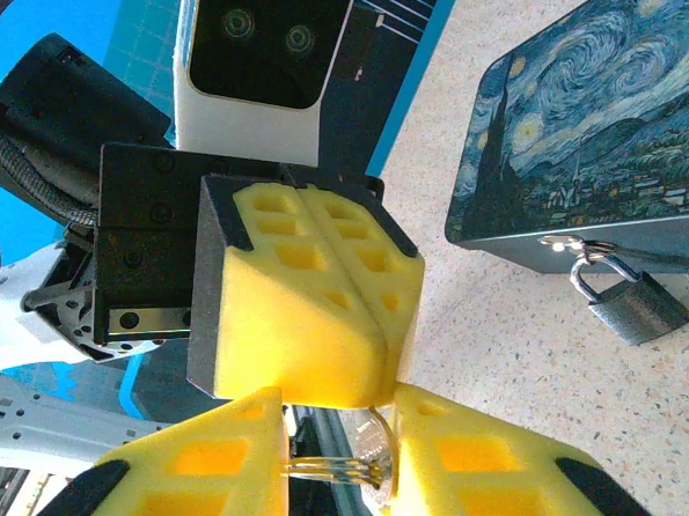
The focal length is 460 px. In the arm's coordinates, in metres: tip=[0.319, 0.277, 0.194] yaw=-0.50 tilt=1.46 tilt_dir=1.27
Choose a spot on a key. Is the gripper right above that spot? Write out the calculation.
Key: at (371, 437)
Going straight down, the gripper lands at: (338, 411)
Error right in the picture ~ 0.002 m
Error up in the picture ~ -0.005 m
Picture right, in the arm's axes = (cos(yaw), sin(yaw)) = (cos(-0.50), sin(-0.50)) = (0.878, -0.479)
Picture up, in the arm's axes = (-sin(yaw), cos(yaw)) = (0.479, 0.878)
Move = error right * picture right + error up * picture up = 0.002 * (0.878, -0.479) + (-0.005) * (0.479, 0.878) = (-0.001, -0.005) m
Goal = tip + move = (0.319, 0.277) + (-0.001, -0.005) = (0.318, 0.272) m
Length of the move = sqrt((-0.001)**2 + (-0.005)**2) = 0.005 m
Lined up (within 0.02 m)? 0.005 < 0.02, so yes
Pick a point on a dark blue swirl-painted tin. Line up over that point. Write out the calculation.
Dark blue swirl-painted tin: at (585, 134)
Going straight down, the gripper lands at: (338, 411)
Error right in the picture ~ 0.045 m
Error up in the picture ~ 0.140 m
Picture right, in the arm's axes = (cos(yaw), sin(yaw)) = (cos(-0.50), sin(-0.50)) = (0.878, -0.479)
Picture up, in the arm's axes = (-sin(yaw), cos(yaw)) = (0.479, 0.878)
Move = error right * picture right + error up * picture up = 0.045 * (0.878, -0.479) + 0.140 * (0.479, 0.878) = (0.107, 0.101) m
Goal = tip + move = (0.319, 0.277) + (0.107, 0.101) = (0.426, 0.378) m
Length of the move = sqrt(0.107**2 + 0.101**2) = 0.147 m
Lined up before moving (within 0.02 m)? 0.147 >= 0.02, so no
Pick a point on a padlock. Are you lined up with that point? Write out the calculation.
Padlock: at (637, 306)
Going straight down, the gripper lands at: (338, 411)
Error right in the picture ~ 0.001 m
Error up in the picture ~ 0.094 m
Picture right, in the arm's axes = (cos(yaw), sin(yaw)) = (cos(-0.50), sin(-0.50)) = (0.878, -0.479)
Picture up, in the arm's axes = (-sin(yaw), cos(yaw)) = (0.479, 0.878)
Move = error right * picture right + error up * picture up = 0.001 * (0.878, -0.479) + 0.094 * (0.479, 0.878) = (0.046, 0.082) m
Goal = tip + move = (0.319, 0.277) + (0.046, 0.082) = (0.365, 0.359) m
Length of the move = sqrt(0.046**2 + 0.082**2) = 0.094 m
Lined up (within 0.02 m)? 0.094 >= 0.02, so no
